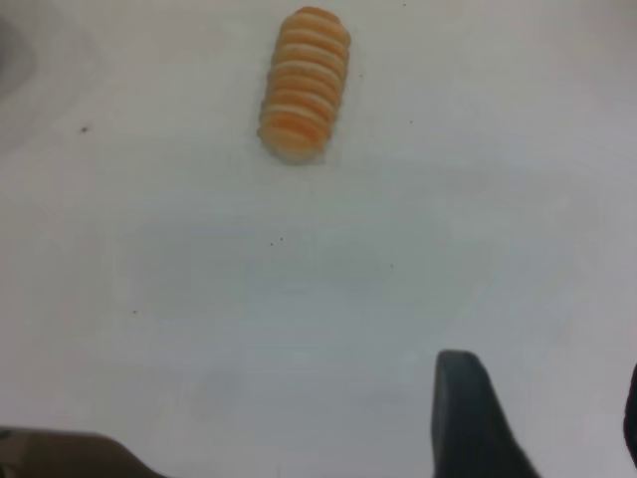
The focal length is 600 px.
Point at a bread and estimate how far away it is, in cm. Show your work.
Pixel: (311, 59)
Edges: (269, 77), (342, 93)
Size in the image = sqrt((342 - 269)^2 + (93 - 77)^2) = 75 px
True size ≈ 6.1 cm
Distance from the camera = focal length * true size / size in the image = 600 * 6.1 / 75 = 48.8 cm
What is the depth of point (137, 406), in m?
0.41
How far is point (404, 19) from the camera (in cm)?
57.4
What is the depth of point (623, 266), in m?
0.47
